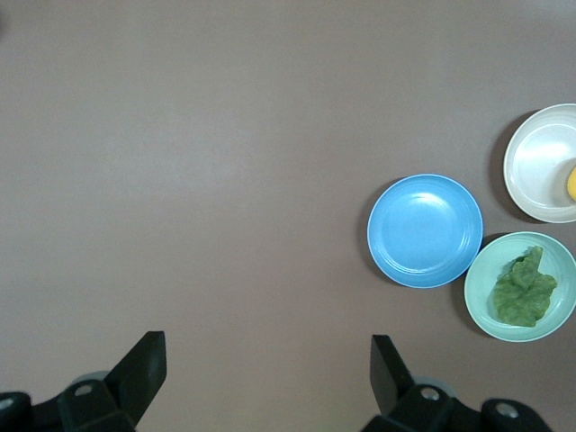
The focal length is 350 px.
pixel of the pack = No pack in view.
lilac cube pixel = Can't see any lilac cube.
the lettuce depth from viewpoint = 60.3 cm.
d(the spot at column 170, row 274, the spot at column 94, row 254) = 14.5 cm.
